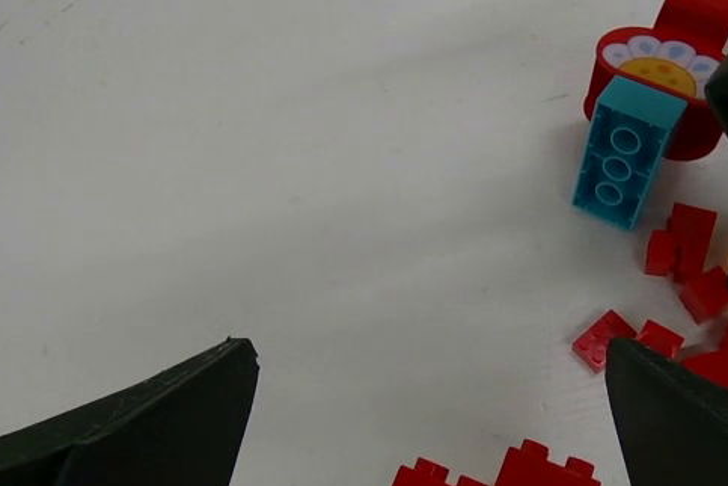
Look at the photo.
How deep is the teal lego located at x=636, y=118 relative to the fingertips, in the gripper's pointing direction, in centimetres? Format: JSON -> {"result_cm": 11.3}
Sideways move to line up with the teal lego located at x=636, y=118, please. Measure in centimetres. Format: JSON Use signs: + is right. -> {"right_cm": 7.9}
